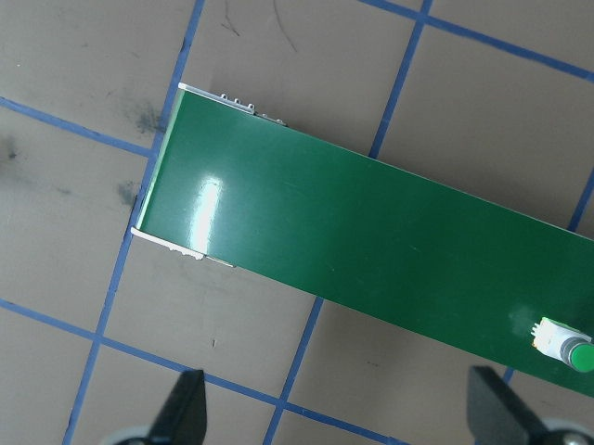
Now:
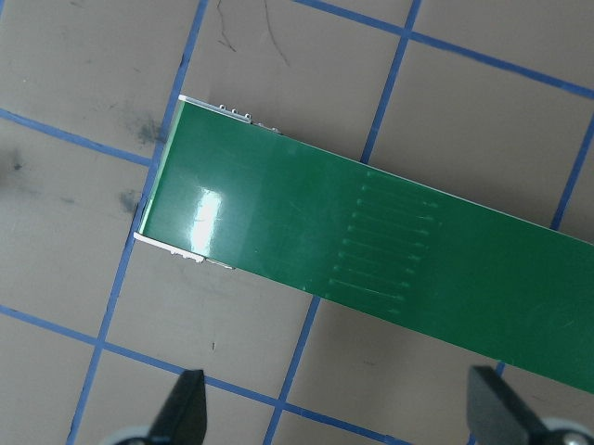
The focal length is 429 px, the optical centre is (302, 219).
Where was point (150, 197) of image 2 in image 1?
[149, 190]
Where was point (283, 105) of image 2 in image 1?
[289, 94]
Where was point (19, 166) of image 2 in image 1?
[13, 154]
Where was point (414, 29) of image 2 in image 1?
[430, 13]
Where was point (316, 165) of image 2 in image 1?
[322, 159]
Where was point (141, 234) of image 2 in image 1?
[138, 229]
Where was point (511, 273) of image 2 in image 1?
[527, 277]
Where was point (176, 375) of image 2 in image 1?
[176, 373]
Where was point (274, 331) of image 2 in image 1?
[276, 329]
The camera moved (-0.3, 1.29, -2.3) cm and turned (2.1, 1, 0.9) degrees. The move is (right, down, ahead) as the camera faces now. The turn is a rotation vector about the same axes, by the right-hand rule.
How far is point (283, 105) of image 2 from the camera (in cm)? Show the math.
In image 1: (289, 94)
Lens distortion: small
Without the rotation = (289, 94) rotated by (-2.1, -1, -0.9) degrees = (280, 111)
Shift in y = 111 - 105 = 6 px, too small to triangulate
Depth by eye ≈ 51.7 cm
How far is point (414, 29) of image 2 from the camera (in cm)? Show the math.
In image 1: (430, 13)
Lens distortion: small
Without the rotation = (430, 13) rotated by (-2.1, -1, -0.9) degrees = (417, 31)
Shift in x = 417 - 414 = 3 px, too small to triangulate
Depth by eye ≈ 50.7 cm
